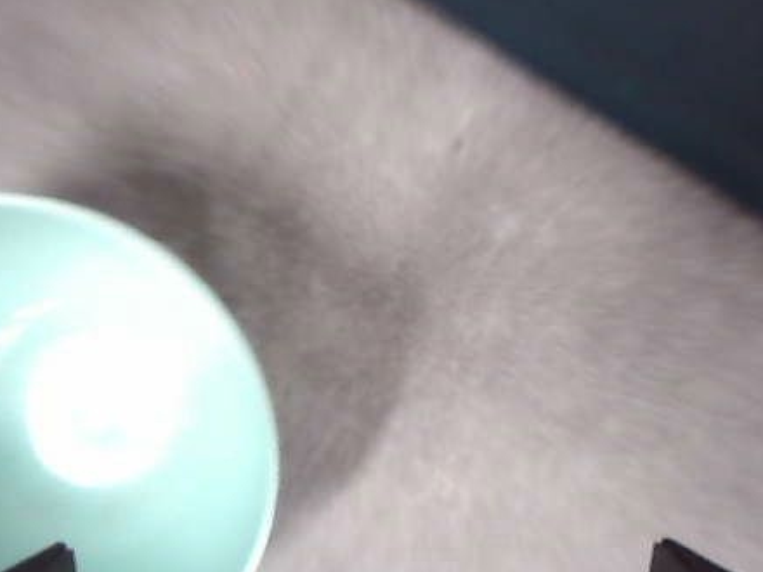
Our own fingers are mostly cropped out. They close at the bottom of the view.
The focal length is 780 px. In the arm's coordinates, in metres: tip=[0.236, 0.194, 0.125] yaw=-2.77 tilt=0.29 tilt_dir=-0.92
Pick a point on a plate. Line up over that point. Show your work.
Plate: pixel (696, 68)
Where the gripper would land: (392, 447)
Gap right in the image ≈ 0.077 m
Gap up in the image ≈ 0.104 m
Image right, in the arm's axes = (cos(yaw), sin(yaw)) = (cos(-2.77), sin(-2.77)) = (-0.932, -0.363)
Image up, in the arm's axes = (-sin(yaw), cos(yaw)) = (0.363, -0.932)
Move = gap right * image right + gap up * image up = 0.077 * (-0.932, -0.363) + 0.104 * (0.363, -0.932) = (-0.034, -0.125) m
Goal = tip + move = (0.236, 0.194) + (-0.034, -0.125) = (0.202, 0.069) m
Length of the move = sqrt((-0.034)^2 + (-0.125)^2) = 0.130 m
Lined up before moving (within 0.02 m)? 0.130 >= 0.02, so no
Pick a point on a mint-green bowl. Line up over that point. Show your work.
Mint-green bowl: pixel (19, 451)
Where the gripper would land: (392, 447)
Gap right in the image ≈ -0.106 m
Gap up in the image ≈ -0.002 m
Image right, in the arm's axes = (cos(yaw), sin(yaw)) = (cos(-2.77), sin(-2.77)) = (-0.932, -0.363)
Image up, in the arm's axes = (-sin(yaw), cos(yaw)) = (0.363, -0.932)
Move = gap right * image right + gap up * image up = -0.106 * (-0.932, -0.363) + (-0.002) * (0.363, -0.932) = (0.098, 0.040) m
Goal = tip + move = (0.236, 0.194) + (0.098, 0.040) = (0.334, 0.234) m
Length of the move = sqrt(0.098^2 + 0.040^2) = 0.106 m
Lined up before moving (within 0.02 m)? 0.106 >= 0.02, so no
